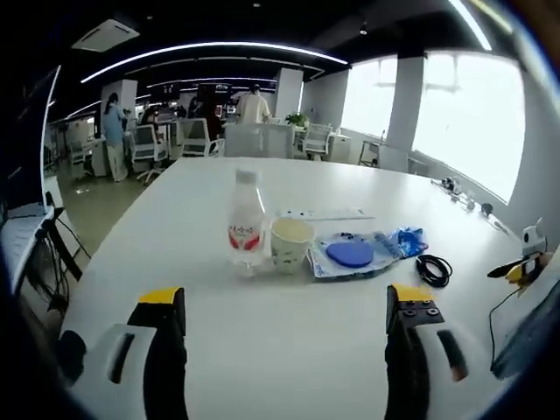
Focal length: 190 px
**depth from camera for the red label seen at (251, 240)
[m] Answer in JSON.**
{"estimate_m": 0.256}

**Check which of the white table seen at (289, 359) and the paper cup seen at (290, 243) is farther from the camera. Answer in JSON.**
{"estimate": "paper cup"}

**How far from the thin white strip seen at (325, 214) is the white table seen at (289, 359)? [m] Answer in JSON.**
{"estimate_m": 0.383}

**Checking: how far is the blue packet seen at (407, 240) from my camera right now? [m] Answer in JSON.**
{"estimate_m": 0.404}

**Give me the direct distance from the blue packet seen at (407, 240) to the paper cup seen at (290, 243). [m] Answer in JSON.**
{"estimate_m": 0.341}

